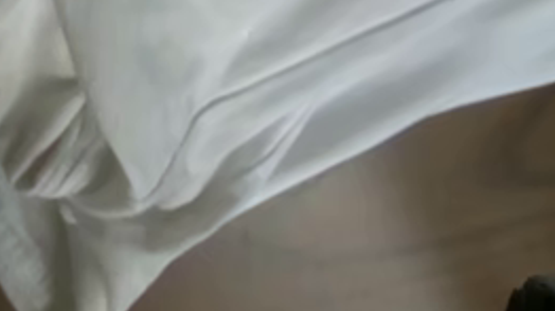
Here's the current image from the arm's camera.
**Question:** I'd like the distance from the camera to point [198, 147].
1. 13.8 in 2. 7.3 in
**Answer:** 2

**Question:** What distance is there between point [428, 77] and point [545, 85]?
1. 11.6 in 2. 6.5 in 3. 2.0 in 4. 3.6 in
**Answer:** 3

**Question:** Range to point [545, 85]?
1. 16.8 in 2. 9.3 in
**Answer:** 2

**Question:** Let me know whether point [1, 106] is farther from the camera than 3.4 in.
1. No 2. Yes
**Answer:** 2

